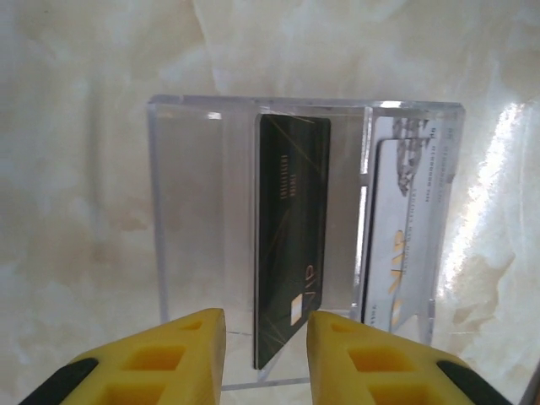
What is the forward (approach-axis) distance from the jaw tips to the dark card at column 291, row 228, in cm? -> 3 centimetres.
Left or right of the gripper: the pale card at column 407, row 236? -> Right.
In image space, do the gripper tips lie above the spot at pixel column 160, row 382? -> Yes.
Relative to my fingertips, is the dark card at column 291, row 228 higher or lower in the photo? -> Higher.
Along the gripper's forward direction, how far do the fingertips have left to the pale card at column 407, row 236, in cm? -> 5 centimetres.
